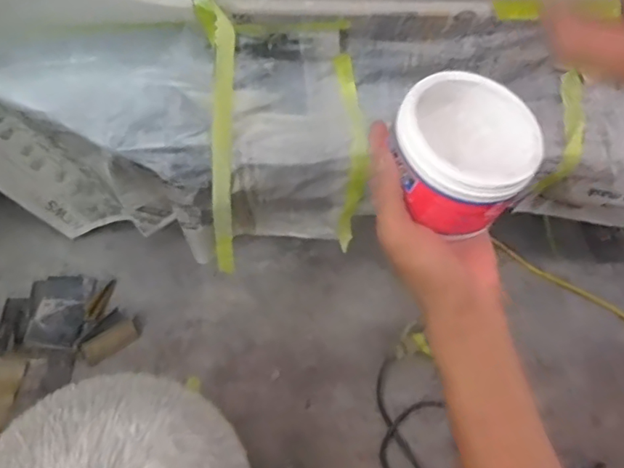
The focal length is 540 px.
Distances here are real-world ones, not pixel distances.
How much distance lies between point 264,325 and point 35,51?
45.9 cm

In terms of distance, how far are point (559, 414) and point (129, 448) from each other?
1.962 feet

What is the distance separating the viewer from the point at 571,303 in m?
0.854

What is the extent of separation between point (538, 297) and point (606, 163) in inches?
13.54

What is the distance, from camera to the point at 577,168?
568 mm

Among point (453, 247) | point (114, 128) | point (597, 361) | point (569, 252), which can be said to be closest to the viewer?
point (453, 247)

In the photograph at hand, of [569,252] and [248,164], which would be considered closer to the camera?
[248,164]

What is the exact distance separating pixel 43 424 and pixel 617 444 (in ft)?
2.372

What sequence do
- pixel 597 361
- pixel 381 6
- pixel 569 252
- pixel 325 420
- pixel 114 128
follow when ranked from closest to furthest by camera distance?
1. pixel 381 6
2. pixel 114 128
3. pixel 325 420
4. pixel 597 361
5. pixel 569 252

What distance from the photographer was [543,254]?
89.2 cm

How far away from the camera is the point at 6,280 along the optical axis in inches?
31.15

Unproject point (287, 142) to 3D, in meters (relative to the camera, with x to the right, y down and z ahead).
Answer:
(-0.024, -0.090, 0.529)

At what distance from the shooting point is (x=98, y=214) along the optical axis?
0.796 metres

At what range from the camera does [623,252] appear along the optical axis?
2.967 feet

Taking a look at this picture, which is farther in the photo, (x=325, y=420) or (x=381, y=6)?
(x=325, y=420)

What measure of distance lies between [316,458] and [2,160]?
55.8 cm

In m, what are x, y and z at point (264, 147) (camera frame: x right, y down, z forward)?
(-0.046, -0.085, 0.527)

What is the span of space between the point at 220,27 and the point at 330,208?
22.5 centimetres

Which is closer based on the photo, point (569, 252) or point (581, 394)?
point (581, 394)

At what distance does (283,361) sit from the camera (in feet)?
2.497

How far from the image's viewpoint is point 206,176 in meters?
0.535

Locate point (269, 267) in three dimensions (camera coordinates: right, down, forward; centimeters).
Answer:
(-6.8, 5.3, 85.5)

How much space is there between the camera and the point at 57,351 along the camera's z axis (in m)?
0.737
